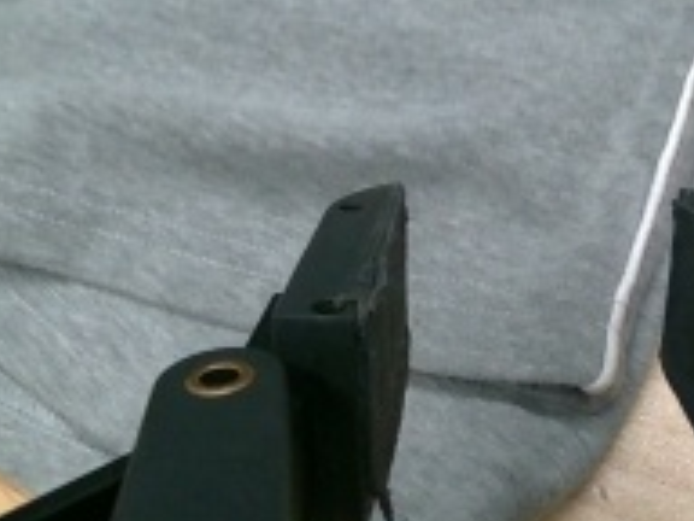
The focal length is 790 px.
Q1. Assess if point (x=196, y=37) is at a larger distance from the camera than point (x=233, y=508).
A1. yes

